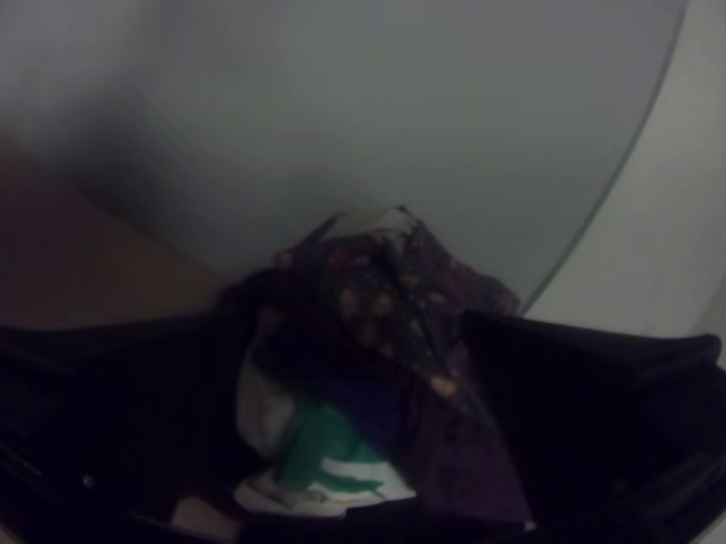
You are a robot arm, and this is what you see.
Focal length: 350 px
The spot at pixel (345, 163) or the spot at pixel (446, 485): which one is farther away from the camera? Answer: The spot at pixel (345, 163)
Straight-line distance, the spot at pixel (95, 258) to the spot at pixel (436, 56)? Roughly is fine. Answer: 61 cm
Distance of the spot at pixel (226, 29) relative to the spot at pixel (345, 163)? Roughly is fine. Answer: 32 cm
